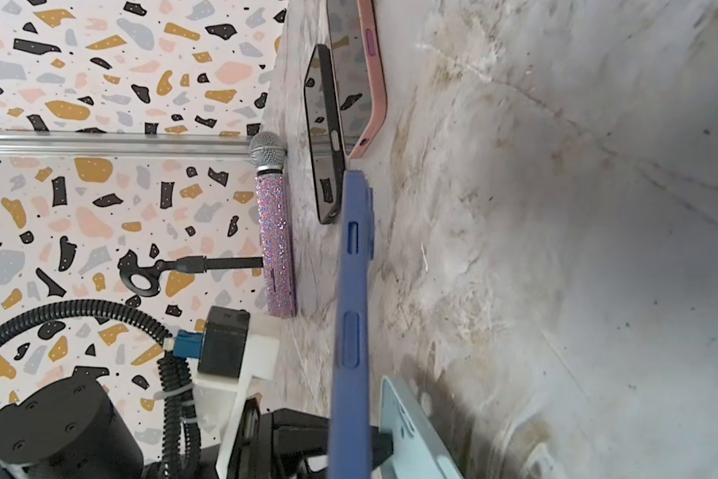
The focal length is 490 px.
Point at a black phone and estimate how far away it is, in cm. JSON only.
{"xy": [320, 91], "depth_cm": 45.7}
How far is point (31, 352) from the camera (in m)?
0.835
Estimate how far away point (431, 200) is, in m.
0.284
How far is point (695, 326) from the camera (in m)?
0.137
